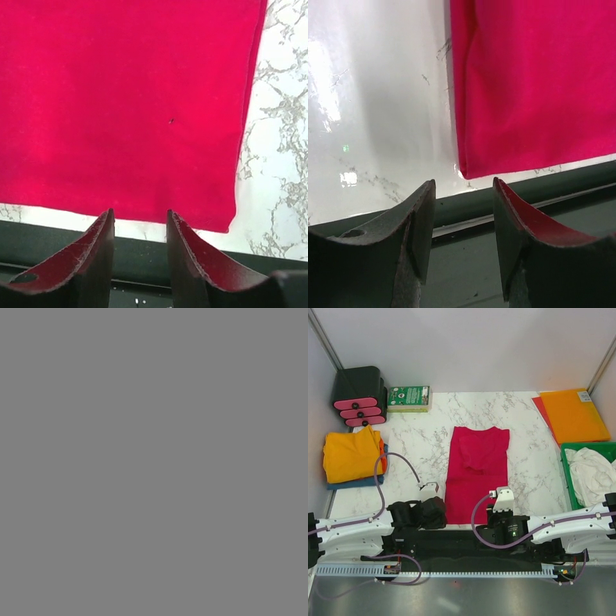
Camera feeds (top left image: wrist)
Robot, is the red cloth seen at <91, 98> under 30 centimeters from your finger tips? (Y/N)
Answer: Y
